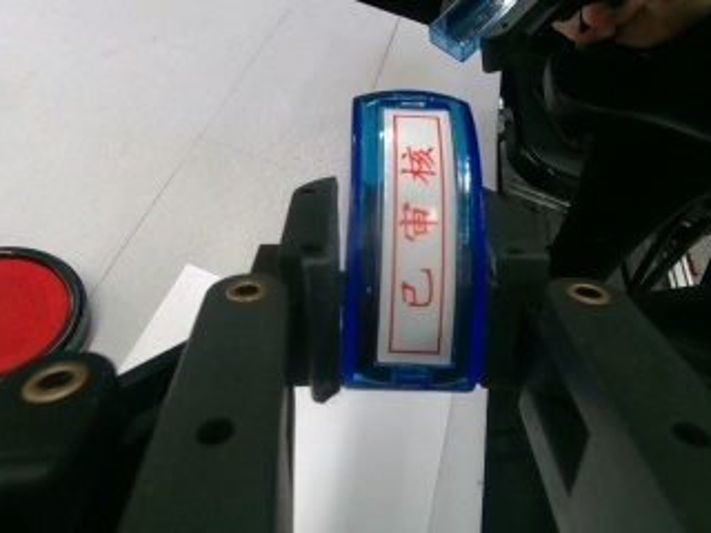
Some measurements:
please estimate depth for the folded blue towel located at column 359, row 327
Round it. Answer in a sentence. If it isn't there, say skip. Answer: skip
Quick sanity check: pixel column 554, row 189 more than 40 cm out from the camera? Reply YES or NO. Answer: YES
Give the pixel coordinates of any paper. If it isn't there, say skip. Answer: column 365, row 467
